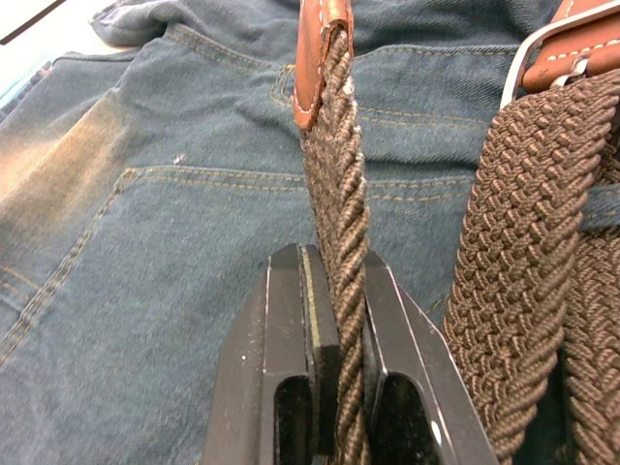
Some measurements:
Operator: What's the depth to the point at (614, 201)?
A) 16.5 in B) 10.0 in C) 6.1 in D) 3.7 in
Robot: D)
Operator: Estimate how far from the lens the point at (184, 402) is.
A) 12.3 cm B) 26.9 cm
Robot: A)
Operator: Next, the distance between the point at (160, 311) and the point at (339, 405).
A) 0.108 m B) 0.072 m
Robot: A)
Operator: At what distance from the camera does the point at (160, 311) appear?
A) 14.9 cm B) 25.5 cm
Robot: A)
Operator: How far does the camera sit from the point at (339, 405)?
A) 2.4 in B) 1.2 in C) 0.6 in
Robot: A)
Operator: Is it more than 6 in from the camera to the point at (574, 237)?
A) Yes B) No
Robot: B)
